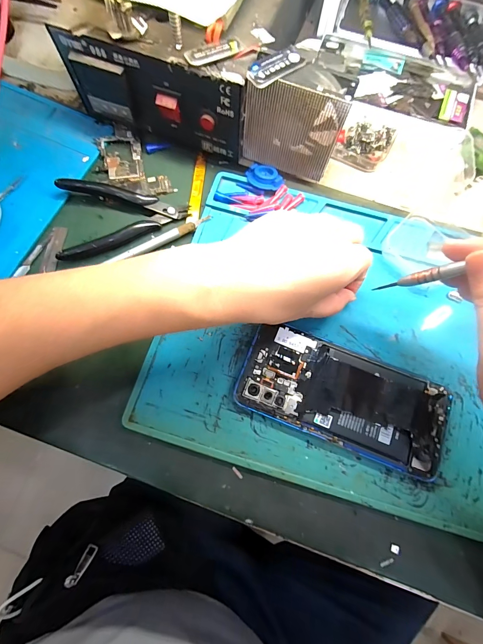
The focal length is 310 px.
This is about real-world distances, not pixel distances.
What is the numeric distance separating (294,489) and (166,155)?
12.76 inches

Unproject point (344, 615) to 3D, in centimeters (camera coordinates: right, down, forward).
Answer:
(13.7, 39.0, 41.1)

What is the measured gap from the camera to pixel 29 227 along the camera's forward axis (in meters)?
0.28

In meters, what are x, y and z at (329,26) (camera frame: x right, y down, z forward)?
(0.098, -0.332, 0.347)

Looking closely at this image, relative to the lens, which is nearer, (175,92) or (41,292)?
(41,292)

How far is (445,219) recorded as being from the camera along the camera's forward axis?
0.29m

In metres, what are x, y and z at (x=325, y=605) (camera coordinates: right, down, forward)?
(0.111, 0.377, 0.412)

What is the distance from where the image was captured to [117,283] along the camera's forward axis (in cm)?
17.4

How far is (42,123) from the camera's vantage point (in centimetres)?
31.1

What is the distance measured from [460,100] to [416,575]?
0.45 m

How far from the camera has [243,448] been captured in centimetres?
23.7

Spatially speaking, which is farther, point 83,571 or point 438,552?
point 83,571

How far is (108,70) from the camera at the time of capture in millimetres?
250

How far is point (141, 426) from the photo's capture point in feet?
0.79

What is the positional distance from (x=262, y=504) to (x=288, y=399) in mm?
78

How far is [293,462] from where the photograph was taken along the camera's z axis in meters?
0.23

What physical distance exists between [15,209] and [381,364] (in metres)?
0.35

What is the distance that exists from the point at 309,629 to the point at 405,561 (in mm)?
286

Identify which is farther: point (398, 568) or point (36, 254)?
point (36, 254)

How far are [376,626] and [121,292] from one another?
0.55 m

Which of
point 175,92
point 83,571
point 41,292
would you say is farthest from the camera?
point 83,571

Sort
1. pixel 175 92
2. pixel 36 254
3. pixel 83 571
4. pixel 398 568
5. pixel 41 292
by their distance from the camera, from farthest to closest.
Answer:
pixel 83 571
pixel 36 254
pixel 175 92
pixel 398 568
pixel 41 292

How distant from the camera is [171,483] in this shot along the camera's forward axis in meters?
0.23
